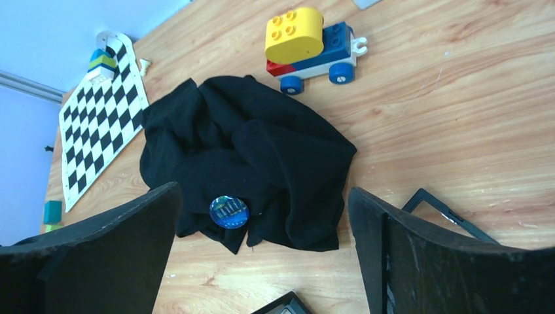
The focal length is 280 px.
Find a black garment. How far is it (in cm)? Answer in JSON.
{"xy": [262, 144], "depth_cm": 27.9}
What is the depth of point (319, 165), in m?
0.265
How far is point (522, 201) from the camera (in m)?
0.215
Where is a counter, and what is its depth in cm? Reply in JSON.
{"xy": [458, 111], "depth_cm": 25.3}
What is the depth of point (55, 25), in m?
0.610
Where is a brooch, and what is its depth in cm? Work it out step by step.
Position in the image: (228, 211)
Opposite edges: (209, 212), (249, 212)
Apparent size = 249 - 209 = 40 px
True size ≈ 4.3 cm
Depth = focal length · true size / apparent size = 280 · 4.3 / 40 = 30.1 cm
